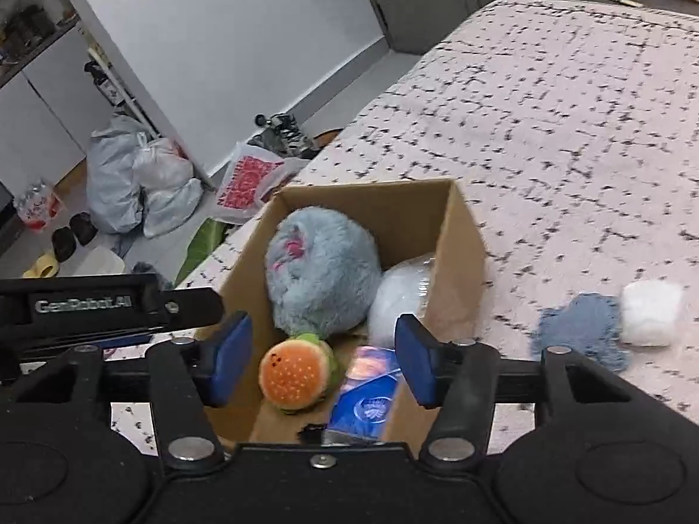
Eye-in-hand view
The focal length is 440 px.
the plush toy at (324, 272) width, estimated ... 85 mm
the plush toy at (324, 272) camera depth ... 299 mm
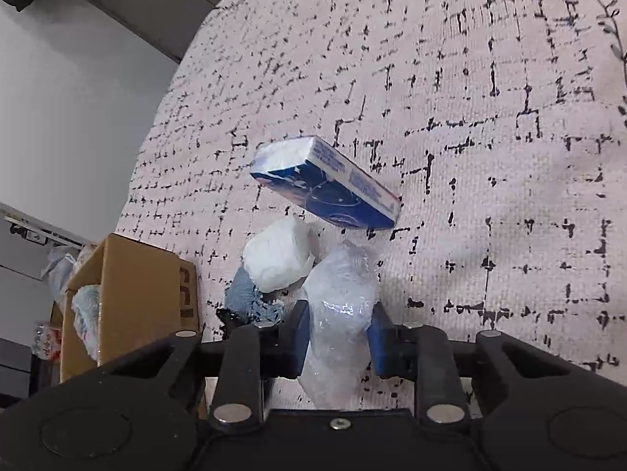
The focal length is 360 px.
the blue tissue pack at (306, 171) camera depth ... 168 mm
